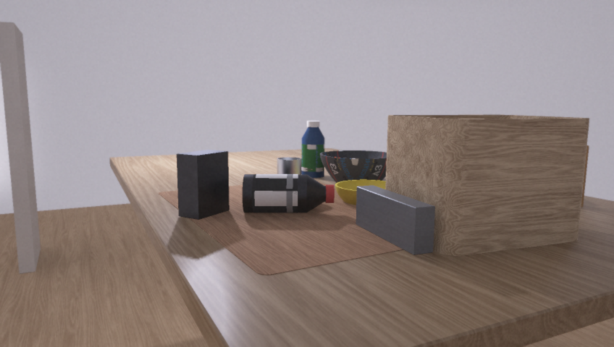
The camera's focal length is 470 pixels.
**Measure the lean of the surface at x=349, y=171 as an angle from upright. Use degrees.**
About 30 deg

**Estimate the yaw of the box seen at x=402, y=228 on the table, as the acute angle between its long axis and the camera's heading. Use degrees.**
About 22 deg

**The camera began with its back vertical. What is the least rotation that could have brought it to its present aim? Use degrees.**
About 9 deg

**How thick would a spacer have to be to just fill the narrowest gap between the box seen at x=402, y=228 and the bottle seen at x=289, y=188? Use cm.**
About 7 centimeters

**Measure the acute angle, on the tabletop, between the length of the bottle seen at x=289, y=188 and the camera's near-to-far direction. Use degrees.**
About 90 deg

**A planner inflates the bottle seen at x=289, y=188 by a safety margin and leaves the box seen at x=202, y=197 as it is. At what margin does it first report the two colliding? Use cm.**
About 3 centimeters

